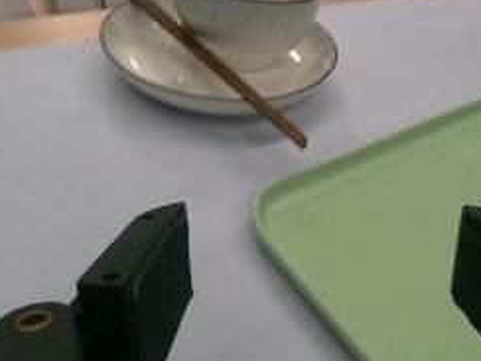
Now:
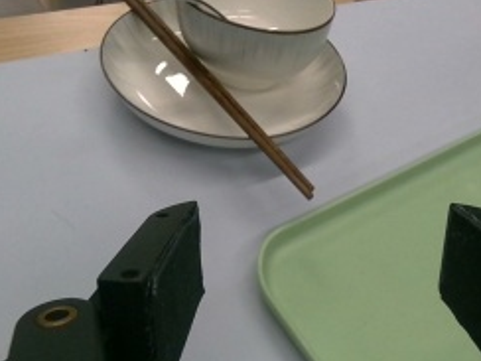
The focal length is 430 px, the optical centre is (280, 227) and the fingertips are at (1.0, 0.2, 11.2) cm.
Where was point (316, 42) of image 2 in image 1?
[306, 17]
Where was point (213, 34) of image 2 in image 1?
[207, 9]
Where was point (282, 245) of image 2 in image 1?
[279, 197]
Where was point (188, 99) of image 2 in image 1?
[185, 75]
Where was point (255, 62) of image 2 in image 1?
[248, 34]
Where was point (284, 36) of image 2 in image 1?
[276, 6]
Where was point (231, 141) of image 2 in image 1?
[226, 104]
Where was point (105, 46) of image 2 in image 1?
[105, 27]
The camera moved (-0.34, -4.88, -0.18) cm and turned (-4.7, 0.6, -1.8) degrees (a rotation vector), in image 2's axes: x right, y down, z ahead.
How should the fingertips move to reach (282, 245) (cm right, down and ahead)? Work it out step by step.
In image 1: (279, 197)
Lens distortion: small
With the camera's turn undone = (279, 197) rotated by (4.7, -0.6, 1.8) degrees = (276, 161)
Parallax in y = 161 - 245 = -84 px
Pixels from centre = 161 - 227 = -66 px
Depth = (focal length * move down - pixels from centre * move ahead) / parallax = (430 * (-4.88) - (-66) * (-0.18)) / (-84) = (-2098.4 - 11.88) / (-84) = -2110.28 / (-84) = 25.1 cm
Right of the camera = (x - centre x) * depth / focal length = (282 - 280) * 25.1 / 430 = 0.1 cm
Down from the camera = (y - centre y) * depth / focal length = (245 - 227) * 25.1 / 430 = 1.1 cm
Offset = (right, down, depth) - fingertips = (0.1, 1.1, 25.1) - (1.0, 0.2, 11.2) = (-0.9, 0.9, 13.9) cm
Between the fingers? no
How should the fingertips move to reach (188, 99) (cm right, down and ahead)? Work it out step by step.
In image 1: (185, 75)
Lens distortion: small
With the camera's turn undone = (185, 75) rotated by (4.7, -0.6, 1.8) degrees = (183, 30)
Parallax in y = 30 - 99 = -69 px
Pixels from centre = 30 - 227 = -197 px
Depth = (focal length * move down - pixels from centre * move ahead) / parallax = (430 * (-4.88) - (-197) * (-0.18)) / (-69) = (-2098.4 - 35.46) / (-69) = -2133.86 / (-69) = 30.9 cm
Right of the camera = (x - centre x) * depth / focal length = (188 - 280) * 30.9 / 430 = -6.6 cm
Down from the camera = (y - centre y) * depth / focal length = (99 - 227) * 30.9 / 430 = -9.2 cm
Offset = (right, down, depth) - fingertips = (-6.6, -9.2, 30.9) - (1.0, 0.2, 11.2) = (-7.6, -9.4, 19.7) cm
Between the fingers? no
